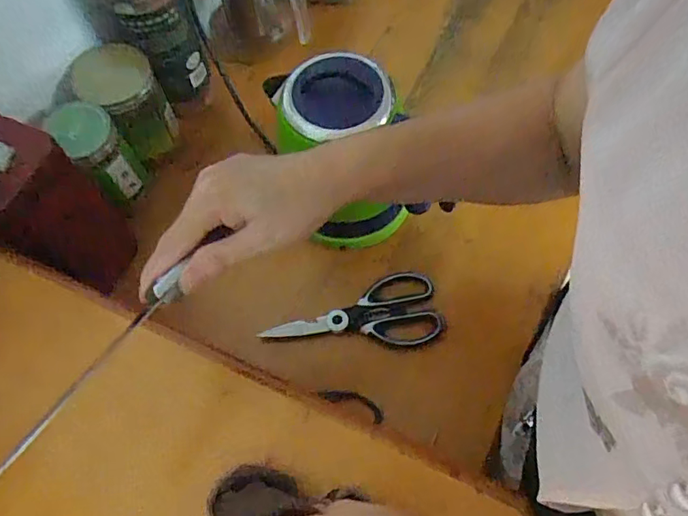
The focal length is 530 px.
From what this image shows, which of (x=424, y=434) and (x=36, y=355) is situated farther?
(x=424, y=434)

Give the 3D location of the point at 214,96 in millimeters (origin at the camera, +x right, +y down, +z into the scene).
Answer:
(-167, -207, 721)

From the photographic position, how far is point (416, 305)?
590mm

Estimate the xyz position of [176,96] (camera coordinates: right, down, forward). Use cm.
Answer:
(-20.7, -19.6, 69.0)

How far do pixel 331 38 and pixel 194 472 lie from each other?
2.037ft

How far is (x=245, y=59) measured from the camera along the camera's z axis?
777 millimetres

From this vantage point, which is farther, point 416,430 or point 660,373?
point 416,430

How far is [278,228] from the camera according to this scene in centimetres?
32.3

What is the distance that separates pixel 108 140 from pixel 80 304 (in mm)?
238

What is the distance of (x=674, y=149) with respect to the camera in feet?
0.653

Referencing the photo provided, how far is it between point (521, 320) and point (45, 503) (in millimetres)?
478

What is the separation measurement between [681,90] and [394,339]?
406 mm

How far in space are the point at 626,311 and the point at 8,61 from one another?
721 mm

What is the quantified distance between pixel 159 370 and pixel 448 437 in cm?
29.0

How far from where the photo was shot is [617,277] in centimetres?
20.5

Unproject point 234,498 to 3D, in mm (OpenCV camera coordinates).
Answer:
(-72, 159, 334)

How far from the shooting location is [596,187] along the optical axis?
22.5cm

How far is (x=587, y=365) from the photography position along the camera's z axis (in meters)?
0.232

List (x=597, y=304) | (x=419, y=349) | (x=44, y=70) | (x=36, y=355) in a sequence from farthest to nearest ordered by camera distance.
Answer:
(x=44, y=70) > (x=419, y=349) > (x=36, y=355) > (x=597, y=304)

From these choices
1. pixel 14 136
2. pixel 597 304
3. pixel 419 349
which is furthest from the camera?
pixel 419 349

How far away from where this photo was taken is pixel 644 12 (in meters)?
0.228

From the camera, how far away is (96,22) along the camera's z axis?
61.2cm

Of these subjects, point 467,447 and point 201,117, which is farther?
point 201,117
